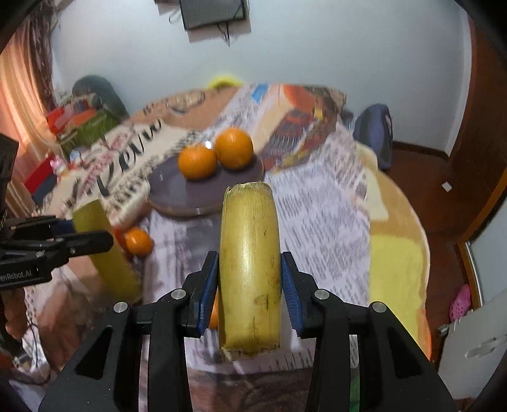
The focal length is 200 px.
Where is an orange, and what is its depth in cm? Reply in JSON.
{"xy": [233, 145], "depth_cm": 28.8}
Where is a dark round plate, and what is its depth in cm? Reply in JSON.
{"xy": [178, 196], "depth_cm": 28.8}
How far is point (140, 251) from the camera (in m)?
0.212
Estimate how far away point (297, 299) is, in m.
0.076
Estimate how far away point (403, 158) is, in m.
1.191
